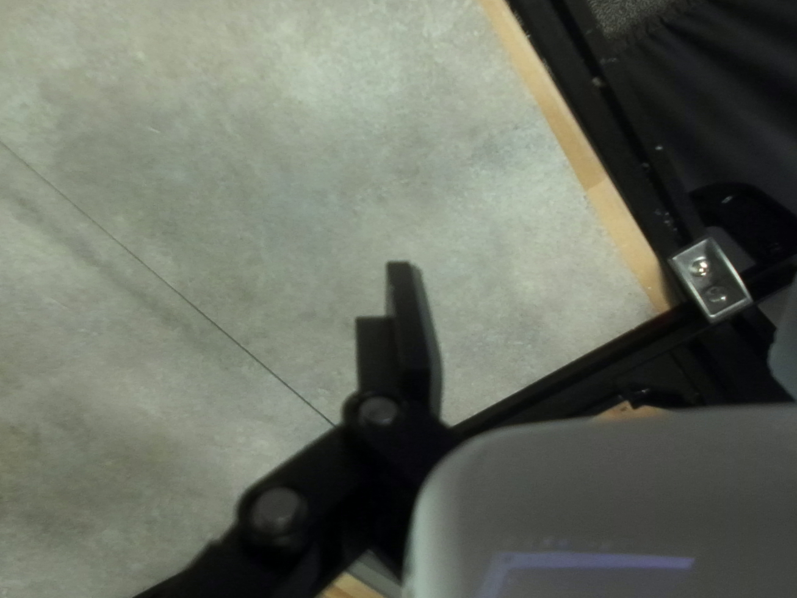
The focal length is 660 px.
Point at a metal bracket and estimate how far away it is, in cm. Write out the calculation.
Pixel: (708, 276)
Edges: (689, 246), (732, 313)
Size in pixels = sqrt((732 - 689)**2 + (313 - 246)**2) = 80 px
True size ~ 3.4 cm
Depth = focal length * true size / size in pixels = 660 * 3.4 / 80 = 28.1 cm
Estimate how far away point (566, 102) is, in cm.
24.5
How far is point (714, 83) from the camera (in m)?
0.84
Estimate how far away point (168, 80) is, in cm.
23.0
